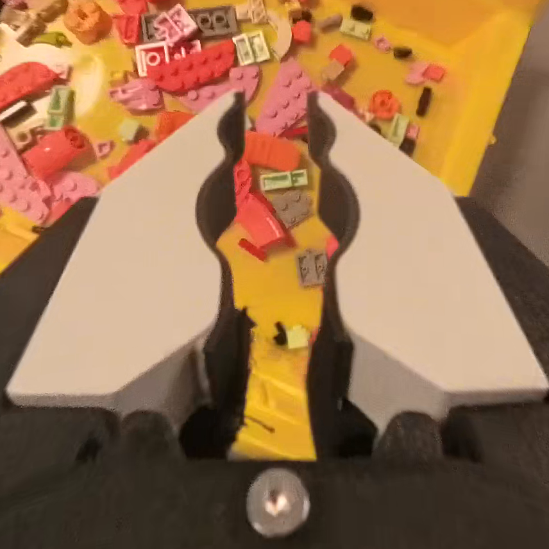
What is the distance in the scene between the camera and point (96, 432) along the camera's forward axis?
67 mm

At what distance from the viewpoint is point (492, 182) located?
0.278 metres

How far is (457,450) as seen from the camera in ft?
0.228

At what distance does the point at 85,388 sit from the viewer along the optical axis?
0.069 metres

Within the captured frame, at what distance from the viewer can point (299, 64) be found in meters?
0.256

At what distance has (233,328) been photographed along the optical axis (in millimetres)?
257

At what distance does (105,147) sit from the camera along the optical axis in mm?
256

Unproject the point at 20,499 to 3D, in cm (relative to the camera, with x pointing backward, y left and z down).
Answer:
(-5.9, 2.5, 2.1)

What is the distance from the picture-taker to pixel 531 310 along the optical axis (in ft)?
0.253

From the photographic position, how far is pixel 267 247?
10.60 inches
